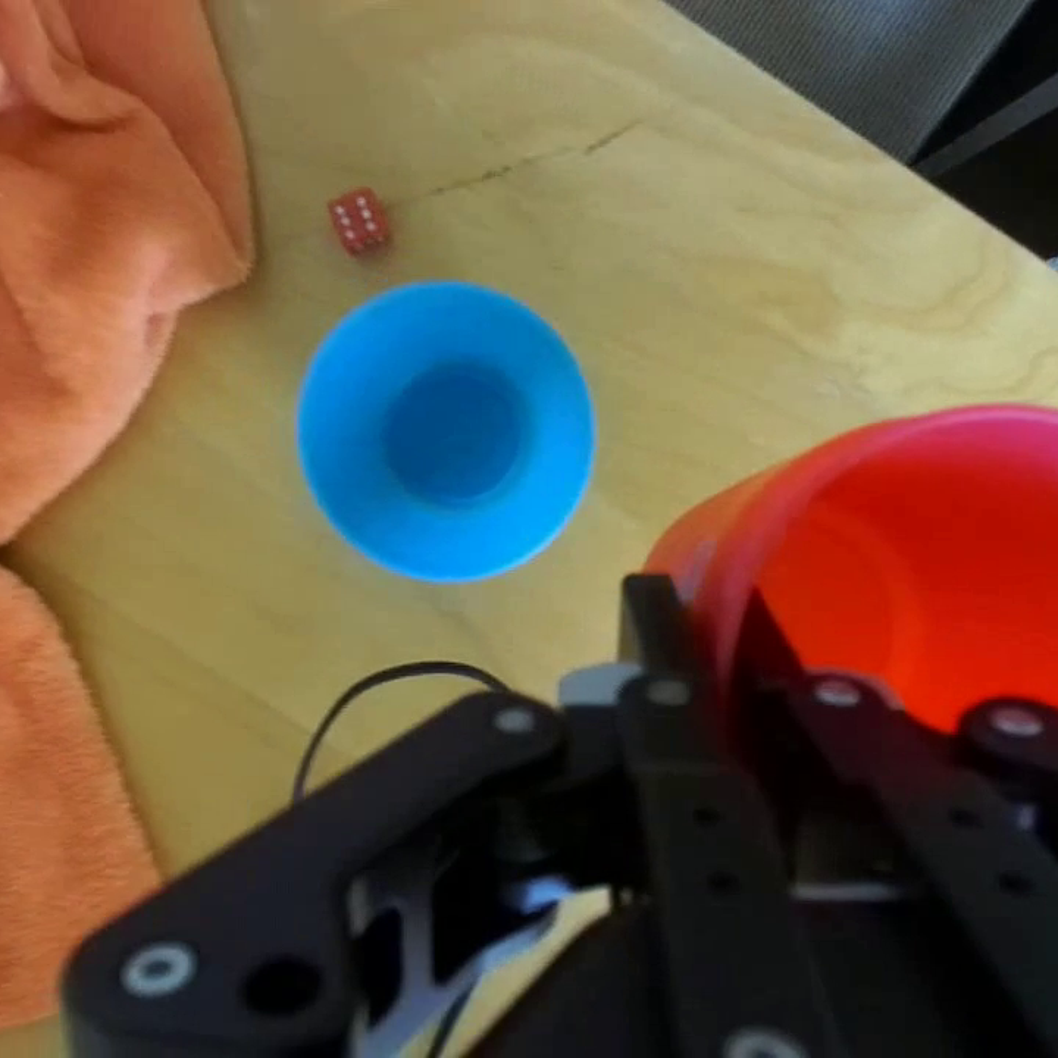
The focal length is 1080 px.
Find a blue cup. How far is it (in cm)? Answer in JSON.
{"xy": [445, 406], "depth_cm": 35.6}
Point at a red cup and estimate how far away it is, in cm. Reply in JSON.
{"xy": [982, 553], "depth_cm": 20.2}
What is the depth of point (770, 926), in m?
0.081
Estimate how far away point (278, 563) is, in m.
0.363
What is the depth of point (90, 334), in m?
0.316
